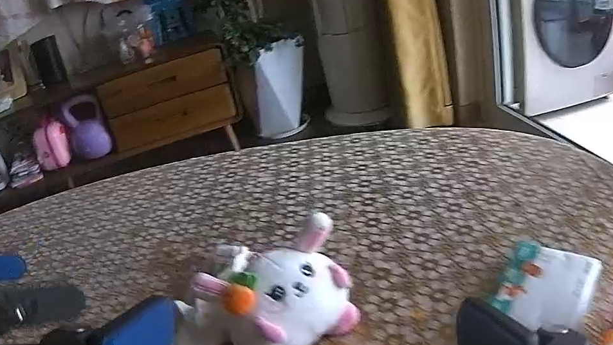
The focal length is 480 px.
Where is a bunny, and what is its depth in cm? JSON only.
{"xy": [289, 296], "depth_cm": 35.8}
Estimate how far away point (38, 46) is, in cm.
174.3
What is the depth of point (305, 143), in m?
0.763
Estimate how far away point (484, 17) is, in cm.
154.4
